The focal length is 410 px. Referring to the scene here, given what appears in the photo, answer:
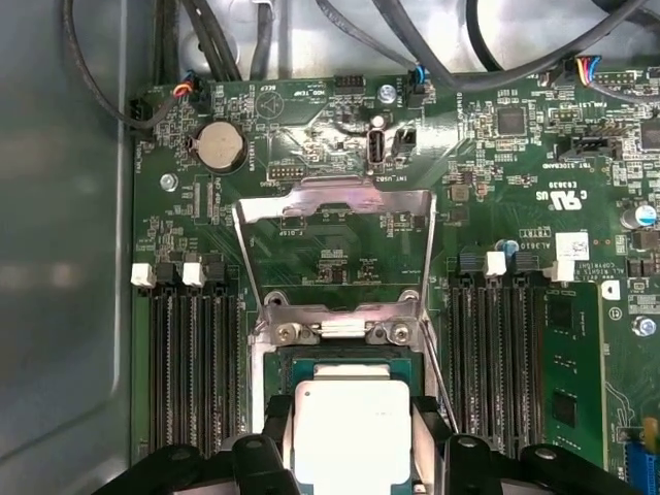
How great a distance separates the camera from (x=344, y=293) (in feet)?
0.56

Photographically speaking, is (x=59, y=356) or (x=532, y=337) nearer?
(x=59, y=356)

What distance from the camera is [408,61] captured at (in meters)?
0.18

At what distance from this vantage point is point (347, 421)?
15.1 centimetres

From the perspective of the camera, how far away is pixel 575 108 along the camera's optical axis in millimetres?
169

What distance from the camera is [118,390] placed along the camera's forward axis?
0.546 feet

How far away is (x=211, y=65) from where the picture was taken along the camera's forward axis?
0.623 ft

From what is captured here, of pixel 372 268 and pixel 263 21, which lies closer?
pixel 372 268

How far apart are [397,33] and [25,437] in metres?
0.17

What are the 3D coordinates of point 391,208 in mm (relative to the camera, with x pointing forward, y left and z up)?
(172, -27, 18)

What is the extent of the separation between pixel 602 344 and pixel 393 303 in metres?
0.07

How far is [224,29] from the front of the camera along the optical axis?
0.20 metres

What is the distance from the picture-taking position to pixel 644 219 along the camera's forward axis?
0.516ft

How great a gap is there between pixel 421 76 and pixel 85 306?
0.15m

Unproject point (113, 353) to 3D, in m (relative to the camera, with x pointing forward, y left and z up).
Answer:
(0.166, 0.087, -0.041)

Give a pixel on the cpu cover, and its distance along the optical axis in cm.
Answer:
(336,193), 17.2 cm

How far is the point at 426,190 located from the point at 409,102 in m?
0.04

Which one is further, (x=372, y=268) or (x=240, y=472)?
(x=372, y=268)
